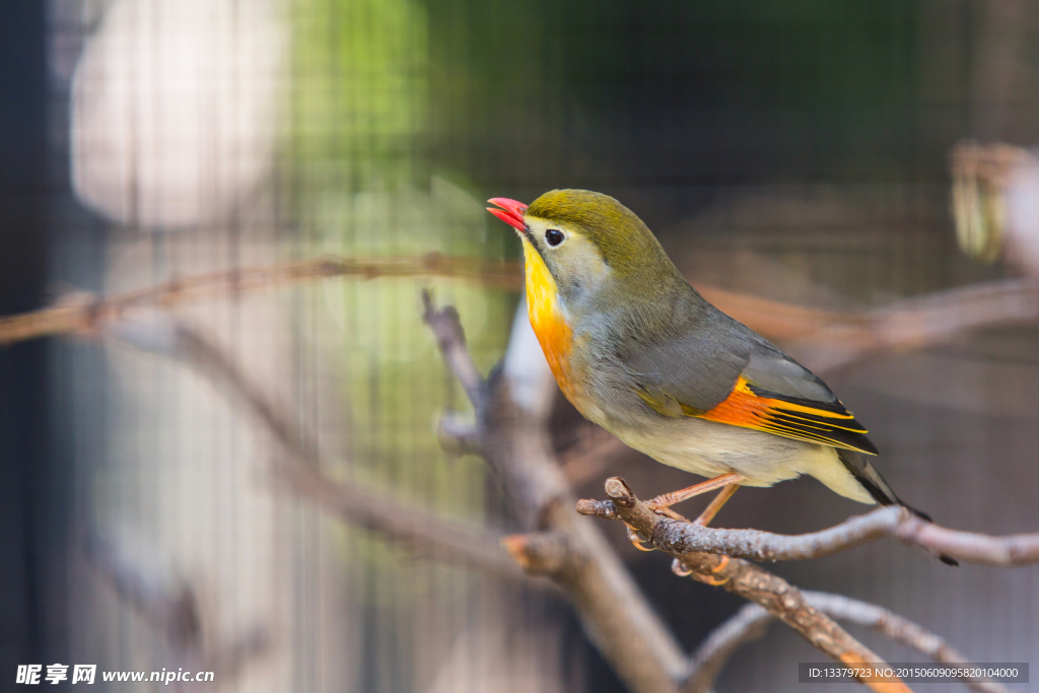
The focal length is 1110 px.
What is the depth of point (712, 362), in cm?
26.2
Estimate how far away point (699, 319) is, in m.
0.263
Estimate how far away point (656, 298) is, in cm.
26.0
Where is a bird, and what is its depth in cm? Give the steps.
Location: (675, 363)
Opposite edges: (491, 202), (949, 559)
Apparent span = sqrt((949 - 491)**2 + (559 - 202)**2) = 581 px
Actual span ~ 13.5 cm
Depth = focal length * actual span / apparent span = 1110 * 13.5 / 581 = 25.8 cm
